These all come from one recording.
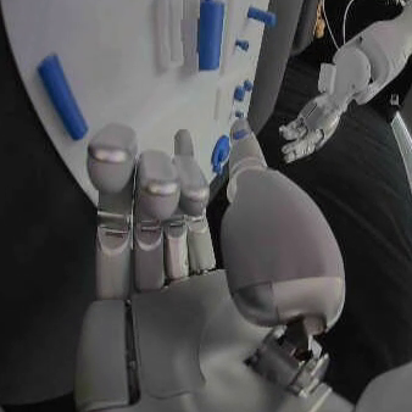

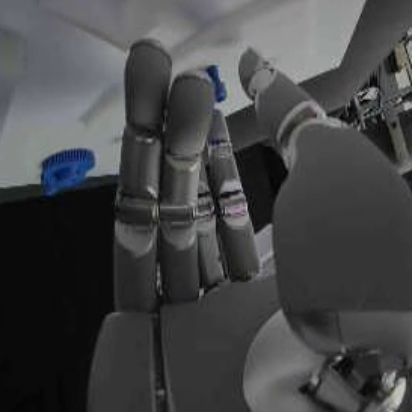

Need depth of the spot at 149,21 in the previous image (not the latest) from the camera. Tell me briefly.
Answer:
Somewhere near 0.098 m.
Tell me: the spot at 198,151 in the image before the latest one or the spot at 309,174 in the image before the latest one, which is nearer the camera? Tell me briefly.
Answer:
The spot at 198,151 in the image before the latest one is closer.
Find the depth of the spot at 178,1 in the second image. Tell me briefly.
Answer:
Around 0.074 m.
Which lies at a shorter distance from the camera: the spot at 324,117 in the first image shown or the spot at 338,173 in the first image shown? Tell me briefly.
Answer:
The spot at 324,117 in the first image shown is closer.
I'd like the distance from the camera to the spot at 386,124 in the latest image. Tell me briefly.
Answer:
Looks like 0.820 m.
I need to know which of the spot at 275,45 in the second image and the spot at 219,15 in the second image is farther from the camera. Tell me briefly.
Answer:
The spot at 275,45 in the second image is the more distant one.
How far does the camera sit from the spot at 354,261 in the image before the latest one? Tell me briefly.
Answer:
About 0.678 m from the camera.
